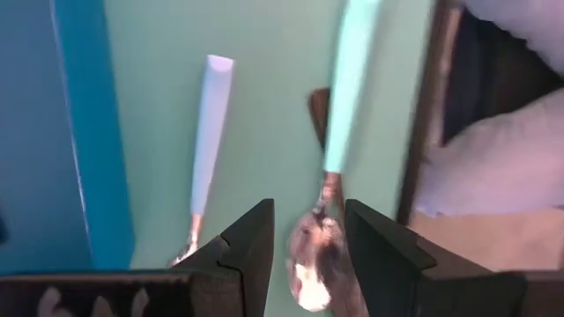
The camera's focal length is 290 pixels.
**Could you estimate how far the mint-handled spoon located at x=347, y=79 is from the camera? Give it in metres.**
0.172 m

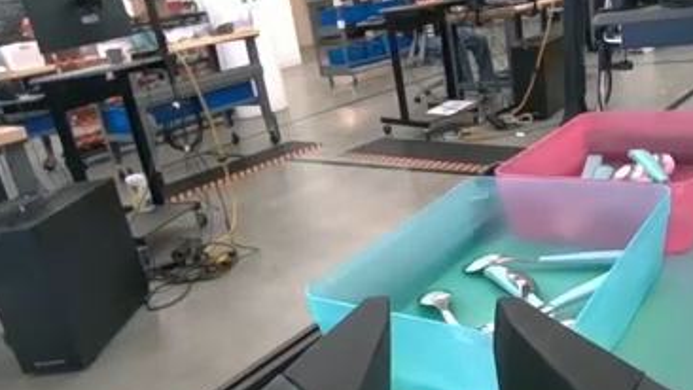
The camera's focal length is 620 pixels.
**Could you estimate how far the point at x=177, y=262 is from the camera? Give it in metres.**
3.119 m

